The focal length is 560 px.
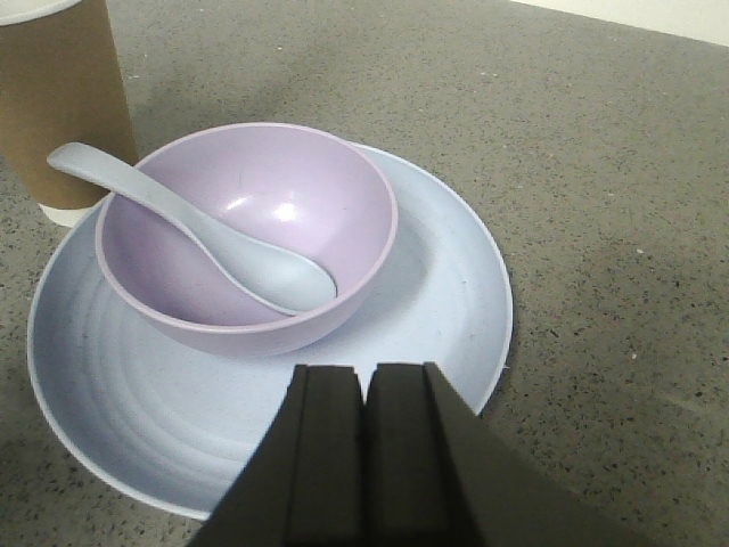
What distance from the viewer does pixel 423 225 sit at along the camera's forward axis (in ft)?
1.04

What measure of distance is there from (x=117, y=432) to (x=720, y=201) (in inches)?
14.56

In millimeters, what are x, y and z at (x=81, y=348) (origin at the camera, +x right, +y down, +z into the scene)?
(-129, 43, 259)

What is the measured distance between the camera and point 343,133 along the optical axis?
1.299ft

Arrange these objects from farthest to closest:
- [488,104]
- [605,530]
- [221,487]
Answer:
[488,104] > [221,487] > [605,530]

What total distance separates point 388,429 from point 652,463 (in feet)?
0.68

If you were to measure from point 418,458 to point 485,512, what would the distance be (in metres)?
0.02

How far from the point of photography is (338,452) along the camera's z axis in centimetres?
8.4

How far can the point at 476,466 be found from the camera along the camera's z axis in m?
0.08

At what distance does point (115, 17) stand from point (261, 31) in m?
0.13

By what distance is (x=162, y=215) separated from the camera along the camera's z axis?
0.27 meters

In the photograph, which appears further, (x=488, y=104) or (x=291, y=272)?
(x=488, y=104)

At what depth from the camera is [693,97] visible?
0.44 meters

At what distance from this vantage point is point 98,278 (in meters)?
0.28

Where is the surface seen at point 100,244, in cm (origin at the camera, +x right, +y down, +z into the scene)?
(-11.2, -0.4, 24.1)

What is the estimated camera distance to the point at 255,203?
0.31m

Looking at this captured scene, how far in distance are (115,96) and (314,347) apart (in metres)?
0.17

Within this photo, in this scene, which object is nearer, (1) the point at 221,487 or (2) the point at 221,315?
(1) the point at 221,487

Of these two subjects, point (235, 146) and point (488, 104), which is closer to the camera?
point (235, 146)

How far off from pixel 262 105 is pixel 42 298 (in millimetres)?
216

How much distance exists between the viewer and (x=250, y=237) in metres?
0.29

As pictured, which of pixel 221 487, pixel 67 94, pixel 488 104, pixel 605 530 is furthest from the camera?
pixel 488 104

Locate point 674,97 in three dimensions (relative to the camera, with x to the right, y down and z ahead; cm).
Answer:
(24.3, -12.3, 44.3)
